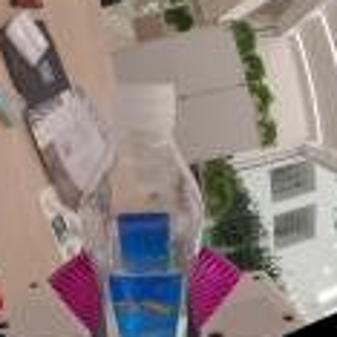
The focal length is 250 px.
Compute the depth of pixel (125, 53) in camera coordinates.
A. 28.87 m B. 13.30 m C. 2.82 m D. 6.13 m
C.
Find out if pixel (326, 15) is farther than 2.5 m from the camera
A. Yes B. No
A.
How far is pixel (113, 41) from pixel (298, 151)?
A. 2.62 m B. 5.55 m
B.
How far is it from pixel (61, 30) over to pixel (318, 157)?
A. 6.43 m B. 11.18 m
A.
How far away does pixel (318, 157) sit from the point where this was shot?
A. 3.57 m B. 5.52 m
B.
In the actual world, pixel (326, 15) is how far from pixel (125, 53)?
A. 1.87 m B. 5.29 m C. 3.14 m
B.
